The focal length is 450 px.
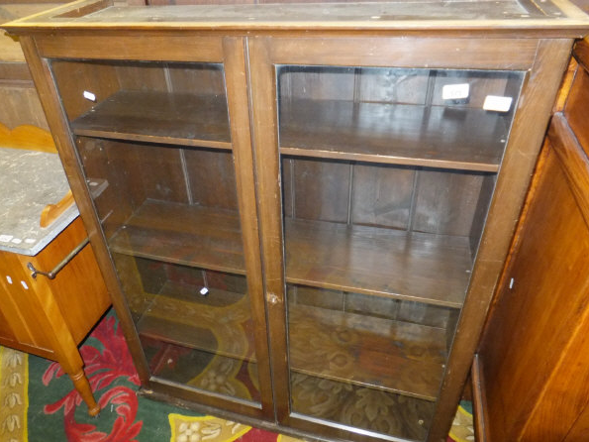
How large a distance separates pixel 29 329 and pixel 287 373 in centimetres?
89

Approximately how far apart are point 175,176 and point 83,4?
1.83 feet

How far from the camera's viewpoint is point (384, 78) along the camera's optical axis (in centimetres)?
112

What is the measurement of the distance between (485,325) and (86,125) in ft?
4.45

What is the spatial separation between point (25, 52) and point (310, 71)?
643 mm

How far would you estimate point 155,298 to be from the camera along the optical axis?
1.66 meters

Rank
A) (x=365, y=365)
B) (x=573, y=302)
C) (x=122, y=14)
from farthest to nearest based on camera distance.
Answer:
(x=365, y=365) > (x=122, y=14) > (x=573, y=302)

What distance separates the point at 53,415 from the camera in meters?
1.69

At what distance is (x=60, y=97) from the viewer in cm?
107

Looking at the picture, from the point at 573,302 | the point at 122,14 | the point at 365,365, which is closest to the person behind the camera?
the point at 573,302

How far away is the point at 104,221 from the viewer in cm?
131

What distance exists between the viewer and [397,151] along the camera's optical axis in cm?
96

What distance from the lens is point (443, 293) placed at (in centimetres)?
117

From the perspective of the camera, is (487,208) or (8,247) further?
(8,247)

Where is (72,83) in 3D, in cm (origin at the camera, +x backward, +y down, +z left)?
(-111, -34, 55)

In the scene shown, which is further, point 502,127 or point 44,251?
point 44,251

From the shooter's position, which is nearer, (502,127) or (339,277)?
(502,127)

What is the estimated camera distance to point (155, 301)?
1659 millimetres

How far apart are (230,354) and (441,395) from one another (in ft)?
2.34

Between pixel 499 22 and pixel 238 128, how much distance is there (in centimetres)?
53

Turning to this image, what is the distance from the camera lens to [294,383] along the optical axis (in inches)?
64.0

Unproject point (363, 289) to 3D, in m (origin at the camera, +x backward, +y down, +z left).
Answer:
(-1.20, 0.19, -0.19)

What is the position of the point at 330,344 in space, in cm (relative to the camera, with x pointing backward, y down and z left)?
(-152, 42, -12)
